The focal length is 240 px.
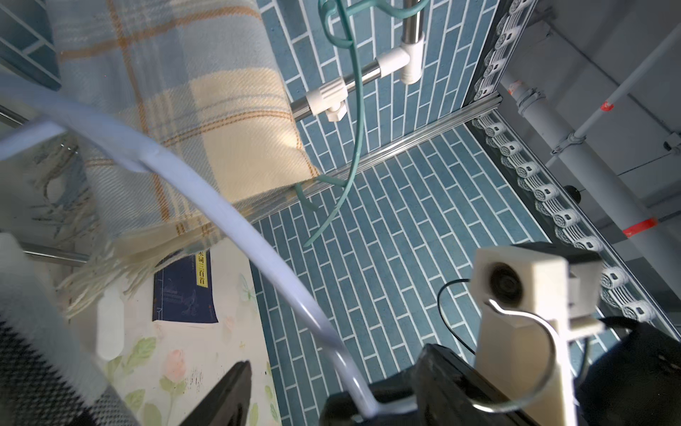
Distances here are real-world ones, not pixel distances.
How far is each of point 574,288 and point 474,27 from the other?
2.217 ft

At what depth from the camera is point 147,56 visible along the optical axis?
21.8cm

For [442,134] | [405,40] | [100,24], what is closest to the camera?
[100,24]

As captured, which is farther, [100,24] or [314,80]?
[314,80]

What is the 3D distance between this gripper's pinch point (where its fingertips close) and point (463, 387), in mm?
86

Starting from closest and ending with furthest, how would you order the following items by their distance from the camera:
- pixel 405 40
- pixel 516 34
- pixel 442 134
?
pixel 405 40, pixel 516 34, pixel 442 134

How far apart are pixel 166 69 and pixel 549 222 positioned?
86.1cm

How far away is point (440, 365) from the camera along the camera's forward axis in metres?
0.134

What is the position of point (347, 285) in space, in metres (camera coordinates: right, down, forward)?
(0.045, 0.165, 0.725)

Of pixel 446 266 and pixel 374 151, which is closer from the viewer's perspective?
pixel 446 266

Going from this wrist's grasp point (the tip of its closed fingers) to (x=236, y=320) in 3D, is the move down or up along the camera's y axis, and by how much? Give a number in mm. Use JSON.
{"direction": "down", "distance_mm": 168}

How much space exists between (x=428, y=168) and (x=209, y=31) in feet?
2.295

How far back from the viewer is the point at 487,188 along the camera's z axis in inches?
28.02

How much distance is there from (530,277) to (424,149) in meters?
0.775

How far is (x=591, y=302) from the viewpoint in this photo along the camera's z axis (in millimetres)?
100

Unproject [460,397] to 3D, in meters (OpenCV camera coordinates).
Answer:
(0.037, 0.045, 0.068)

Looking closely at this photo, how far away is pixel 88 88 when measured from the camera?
0.737 feet

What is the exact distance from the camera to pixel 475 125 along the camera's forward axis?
77.8cm

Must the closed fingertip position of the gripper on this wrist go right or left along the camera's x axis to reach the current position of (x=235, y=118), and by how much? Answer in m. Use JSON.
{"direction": "left", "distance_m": 0.089}

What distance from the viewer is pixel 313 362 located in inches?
27.16

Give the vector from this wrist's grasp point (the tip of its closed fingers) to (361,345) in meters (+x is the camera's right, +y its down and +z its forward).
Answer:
(0.079, 0.256, 0.572)

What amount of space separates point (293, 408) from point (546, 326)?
2.423 feet

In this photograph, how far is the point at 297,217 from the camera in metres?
0.835

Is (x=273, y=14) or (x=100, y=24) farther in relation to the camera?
(x=273, y=14)

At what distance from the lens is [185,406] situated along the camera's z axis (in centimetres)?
39.0

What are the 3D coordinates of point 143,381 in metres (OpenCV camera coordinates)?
(-0.274, 0.206, 0.344)

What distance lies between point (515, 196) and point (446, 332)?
417mm
